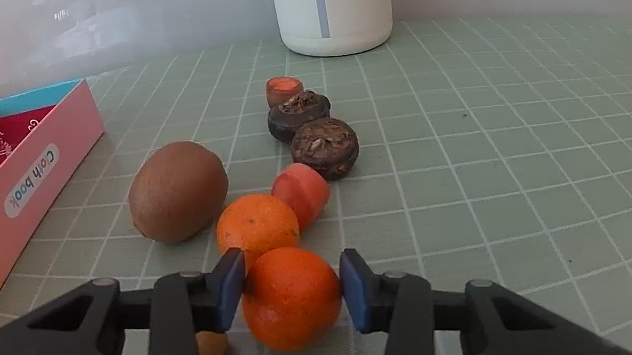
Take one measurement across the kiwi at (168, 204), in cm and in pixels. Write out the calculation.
True span ≈ 5.8 cm
Opposite edges: (145, 236), (209, 151)
Apparent span = sqrt((209 - 145)^2 + (236 - 151)^2) = 106 px
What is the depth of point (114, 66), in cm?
54.3
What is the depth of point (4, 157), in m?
0.347
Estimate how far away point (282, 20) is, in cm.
40.5
